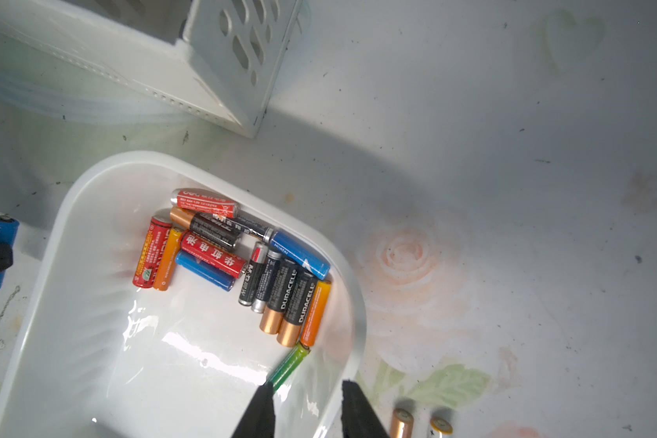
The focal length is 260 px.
fingertip-to-black-and-gold battery @ column 301, row 297 distance: 8.4 cm
the blue battery @ column 186, row 260 left or right of hand: left
the blue battery @ column 186, row 260 forward distance from tips along the approach axis: 9.7 cm
